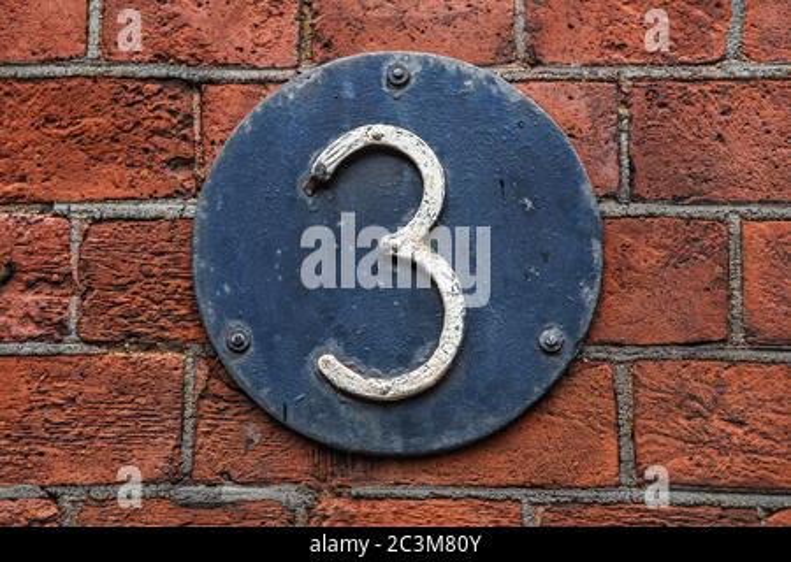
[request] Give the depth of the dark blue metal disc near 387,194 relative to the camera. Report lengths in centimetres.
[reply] 101.0 centimetres
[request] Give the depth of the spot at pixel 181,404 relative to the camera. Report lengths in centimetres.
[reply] 101.1 centimetres
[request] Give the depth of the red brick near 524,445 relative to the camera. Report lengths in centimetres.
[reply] 100.4 centimetres
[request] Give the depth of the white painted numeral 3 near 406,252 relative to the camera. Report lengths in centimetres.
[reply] 99.7 centimetres
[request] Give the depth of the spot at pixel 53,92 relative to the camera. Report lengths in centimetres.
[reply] 103.1 centimetres
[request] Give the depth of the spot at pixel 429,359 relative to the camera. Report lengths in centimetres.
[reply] 99.8 centimetres
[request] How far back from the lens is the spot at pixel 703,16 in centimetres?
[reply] 102.2 centimetres
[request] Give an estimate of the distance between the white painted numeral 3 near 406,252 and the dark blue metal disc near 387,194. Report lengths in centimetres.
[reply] 3.5 centimetres
